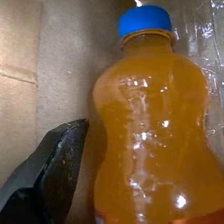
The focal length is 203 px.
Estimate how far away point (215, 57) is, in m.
0.12
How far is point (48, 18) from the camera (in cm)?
10.5
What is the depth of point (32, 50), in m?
0.10
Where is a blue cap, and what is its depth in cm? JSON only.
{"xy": [145, 19], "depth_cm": 8.8}
